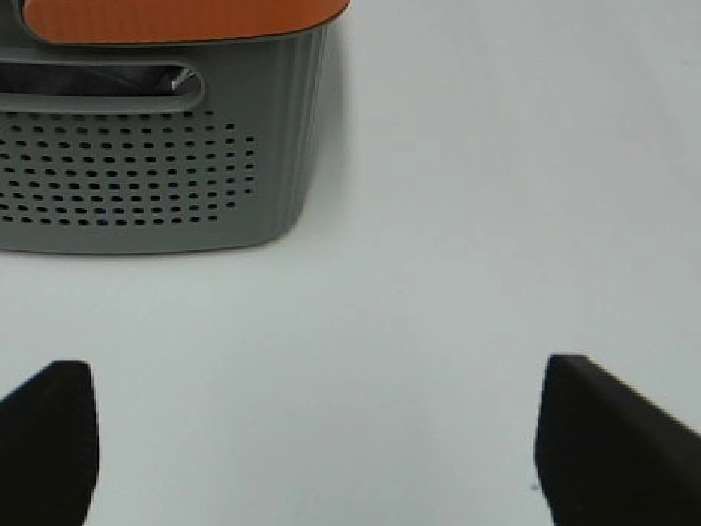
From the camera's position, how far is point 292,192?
443mm

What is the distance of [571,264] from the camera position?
486 millimetres

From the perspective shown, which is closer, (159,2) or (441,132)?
(159,2)

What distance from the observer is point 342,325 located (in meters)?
0.437

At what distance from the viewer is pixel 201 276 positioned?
1.467 feet

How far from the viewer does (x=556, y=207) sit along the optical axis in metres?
0.517

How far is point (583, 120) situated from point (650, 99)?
0.229 ft

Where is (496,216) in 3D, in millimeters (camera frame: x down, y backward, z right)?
(-32, -506, 99)

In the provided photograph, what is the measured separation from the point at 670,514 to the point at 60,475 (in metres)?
0.078

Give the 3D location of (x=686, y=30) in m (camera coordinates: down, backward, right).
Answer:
(-0.210, -0.676, 0.303)

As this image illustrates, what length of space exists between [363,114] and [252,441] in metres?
0.273

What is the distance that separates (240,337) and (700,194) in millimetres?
346

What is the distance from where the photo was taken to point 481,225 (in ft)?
1.639

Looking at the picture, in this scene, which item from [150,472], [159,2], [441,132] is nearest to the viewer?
[159,2]

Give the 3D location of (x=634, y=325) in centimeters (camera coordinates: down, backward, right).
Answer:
(3.7, -46.1, 17.1)

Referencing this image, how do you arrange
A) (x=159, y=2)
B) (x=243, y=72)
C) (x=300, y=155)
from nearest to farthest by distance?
(x=159, y=2), (x=243, y=72), (x=300, y=155)

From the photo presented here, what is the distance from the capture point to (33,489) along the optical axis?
0.096 m

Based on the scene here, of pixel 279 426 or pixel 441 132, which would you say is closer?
pixel 279 426

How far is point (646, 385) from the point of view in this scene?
17.15 inches

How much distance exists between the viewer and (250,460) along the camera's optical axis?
38.0 cm

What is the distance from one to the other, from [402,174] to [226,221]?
0.146m

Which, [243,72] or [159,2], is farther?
[243,72]

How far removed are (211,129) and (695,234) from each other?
341mm
